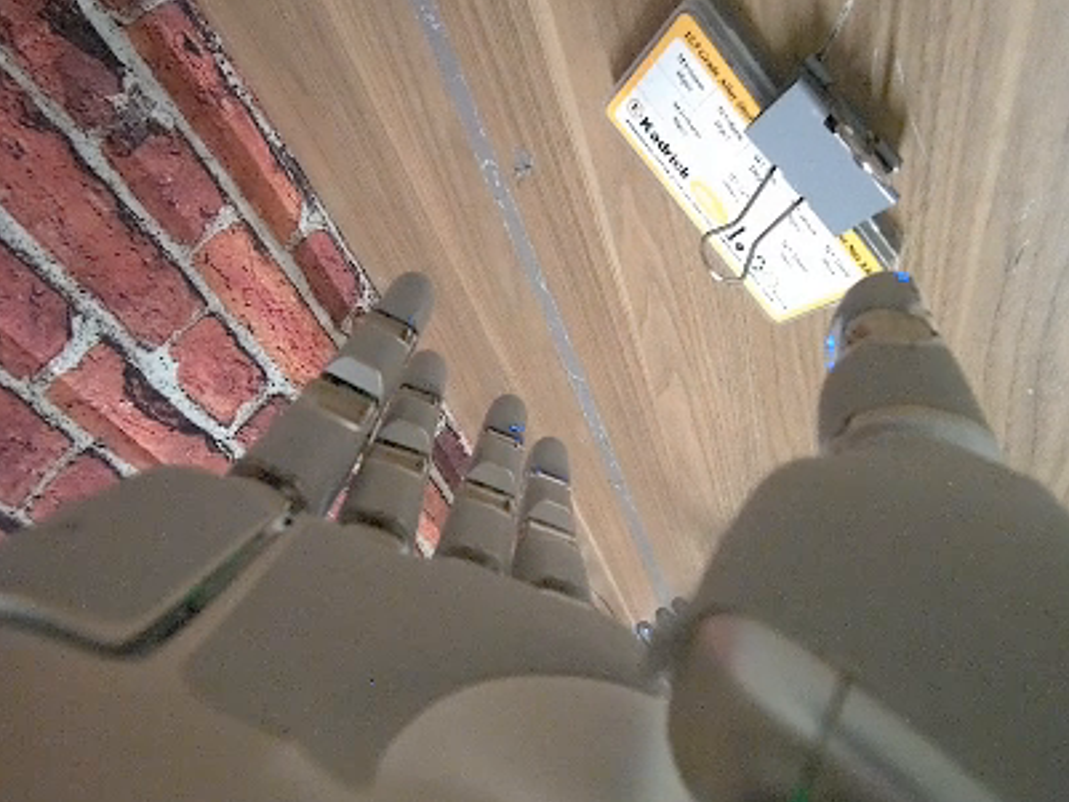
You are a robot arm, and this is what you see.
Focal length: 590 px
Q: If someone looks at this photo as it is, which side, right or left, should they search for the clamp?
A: Right.
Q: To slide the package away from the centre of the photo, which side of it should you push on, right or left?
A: Left.
